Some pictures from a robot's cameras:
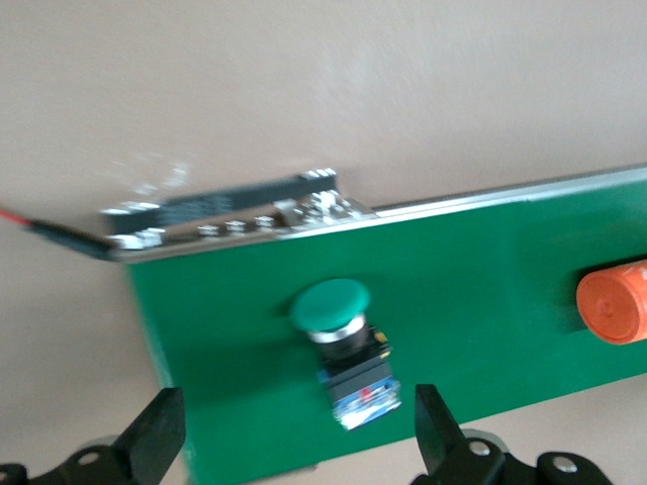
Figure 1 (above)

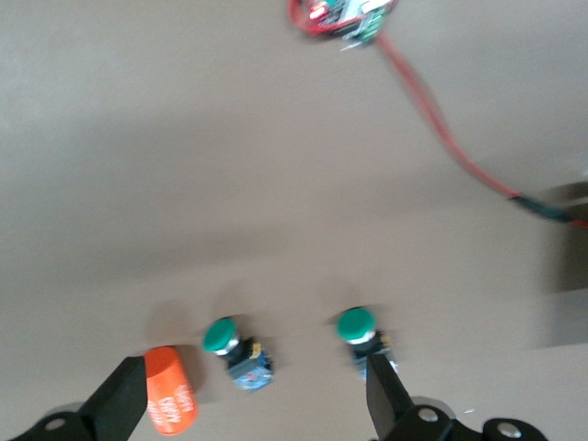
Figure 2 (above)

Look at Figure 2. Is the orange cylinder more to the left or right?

left

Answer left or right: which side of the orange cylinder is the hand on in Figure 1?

left

